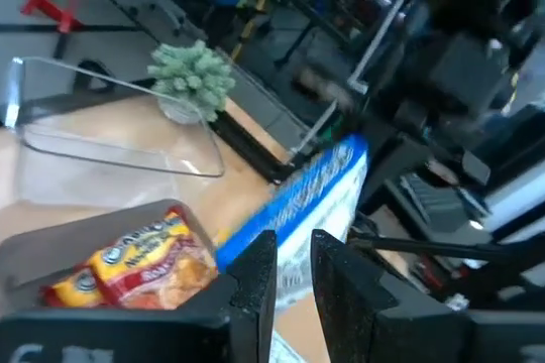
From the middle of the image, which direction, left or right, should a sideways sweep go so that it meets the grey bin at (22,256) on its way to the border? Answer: Left.
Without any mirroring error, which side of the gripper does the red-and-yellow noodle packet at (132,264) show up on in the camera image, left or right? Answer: Left.
